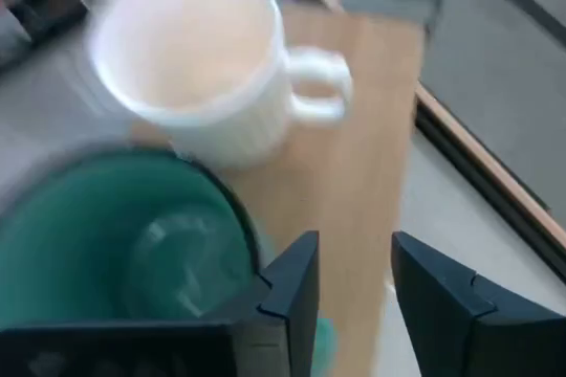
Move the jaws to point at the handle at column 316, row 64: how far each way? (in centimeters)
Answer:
left: 1.8 cm; up: 5.4 cm
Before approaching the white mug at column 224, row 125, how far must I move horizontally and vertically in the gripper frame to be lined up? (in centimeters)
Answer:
left: 5.9 cm; up: 2.8 cm
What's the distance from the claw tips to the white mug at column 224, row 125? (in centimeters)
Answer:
8.9 cm
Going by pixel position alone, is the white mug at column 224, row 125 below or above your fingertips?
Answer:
above
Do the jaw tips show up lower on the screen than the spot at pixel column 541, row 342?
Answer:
no
